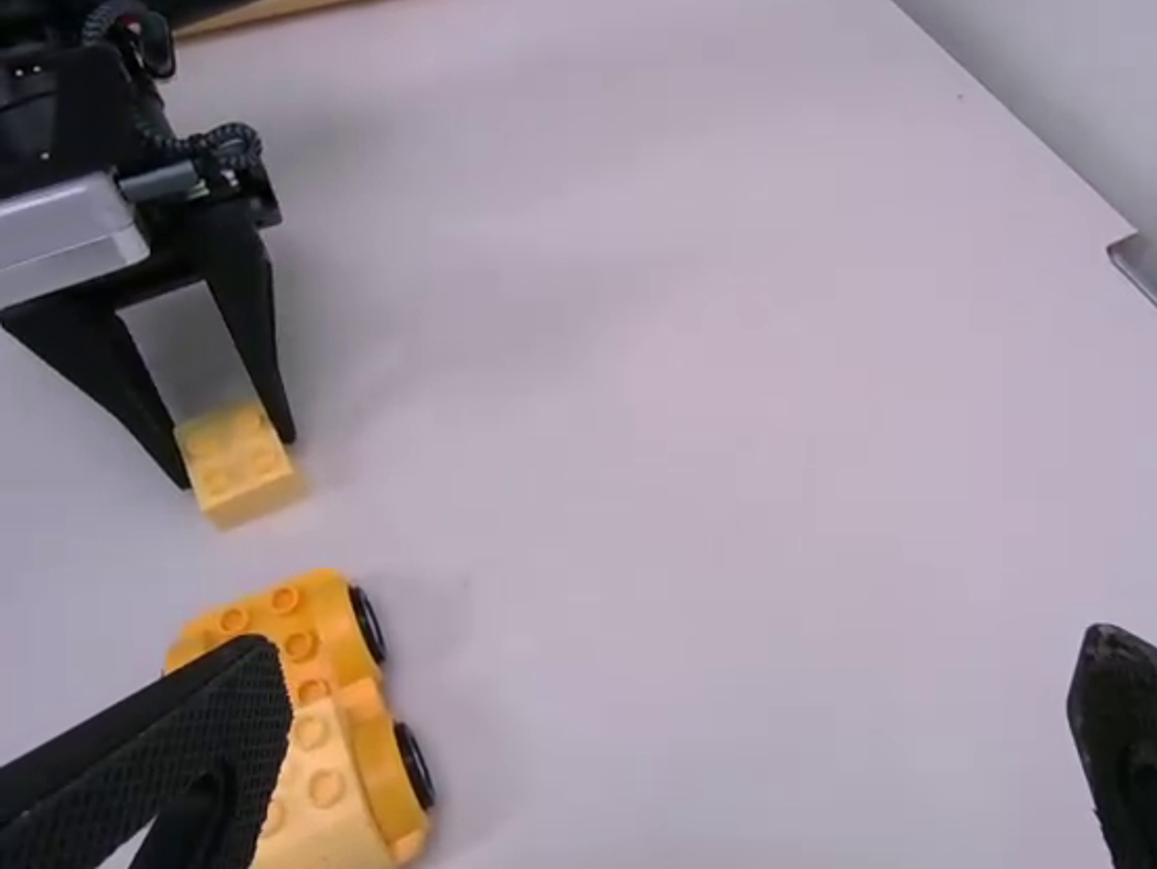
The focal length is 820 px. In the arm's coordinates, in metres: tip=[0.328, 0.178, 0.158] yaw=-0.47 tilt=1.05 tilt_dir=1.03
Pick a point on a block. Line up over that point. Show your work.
Block: at (243, 473)
Spot straight below the gripper: (612, 836)
Offset right in the picture ≈ -0.134 m
Offset up in the picture ≈ 0.110 m
Picture right, in the arm's axes = (cos(yaw), sin(yaw)) = (cos(-0.47), sin(-0.47)) = (0.892, -0.453)
Picture up, in the arm's axes = (-sin(yaw), cos(yaw)) = (0.453, 0.892)
Move = offset right × picture right + offset up × picture up = -0.134 × (0.892, -0.453) + 0.110 × (0.453, 0.892) = (-0.070, 0.159) m
New position = tip + move = (0.328, 0.178) + (-0.070, 0.159) = (0.258, 0.337) m
Length of the move = √((-0.070)² + 0.159²) = 0.174 m
Lined up already (within 0.02 m)? 0.174 ≥ 0.02, so no
